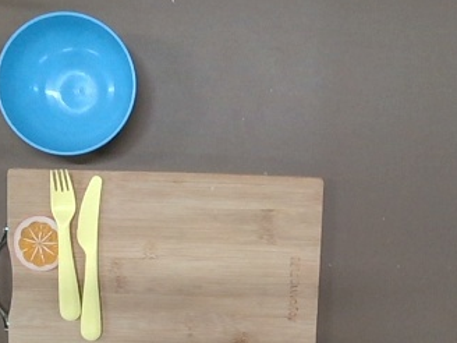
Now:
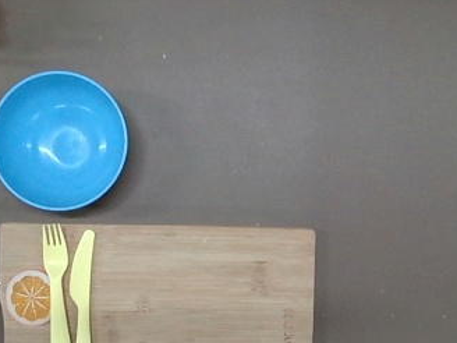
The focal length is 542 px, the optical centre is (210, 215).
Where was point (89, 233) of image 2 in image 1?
[97, 179]
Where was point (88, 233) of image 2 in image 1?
[96, 179]
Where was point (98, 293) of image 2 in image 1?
[105, 240]
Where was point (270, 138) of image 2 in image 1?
[280, 86]
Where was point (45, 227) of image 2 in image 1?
[52, 173]
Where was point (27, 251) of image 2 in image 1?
[34, 197]
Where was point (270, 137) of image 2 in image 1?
[280, 84]
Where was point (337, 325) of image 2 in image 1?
[343, 274]
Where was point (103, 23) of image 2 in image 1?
out of view
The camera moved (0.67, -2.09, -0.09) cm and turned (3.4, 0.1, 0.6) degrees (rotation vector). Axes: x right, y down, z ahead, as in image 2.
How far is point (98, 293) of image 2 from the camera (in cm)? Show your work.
In image 1: (105, 240)
Lens distortion: small
Corrected for the turn = (105, 240) rotated by (-3.4, -0.1, -0.6) degrees = (104, 273)
Parallax in y = 273 - 293 = -20 px
Pixels from centre = 273 - 215 = 58 px
Depth = (focal length * move down - pixels from centre * move ahead) / parallax = (542 * (-2.09) - 58 * (-0.09)) / (-20) = (-1132.78 - (-5.22)) / (-20) = -1127.56 / (-20) = 56.4 cm
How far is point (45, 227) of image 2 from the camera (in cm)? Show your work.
In image 1: (52, 173)
Lens distortion: small
Corrected for the turn = (52, 173) rotated by (-3.4, -0.1, -0.6) degrees = (51, 207)
Parallax in y = 207 - 227 = -20 px
Pixels from centre = 207 - 215 = -8 px
Depth = (focal length * move down - pixels from centre * move ahead) / parallax = (542 * (-2.09) - (-8) * (-0.09)) / (-20) = (-1132.78 - 0.72) / (-20) = -1133.5 / (-20) = 56.7 cm
